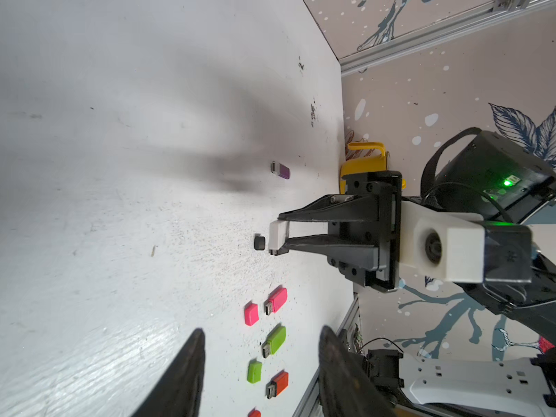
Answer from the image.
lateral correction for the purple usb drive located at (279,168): right
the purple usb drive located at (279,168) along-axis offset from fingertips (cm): 27.6
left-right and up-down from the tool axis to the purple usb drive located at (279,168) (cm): 2.8 to the right, 2.7 down
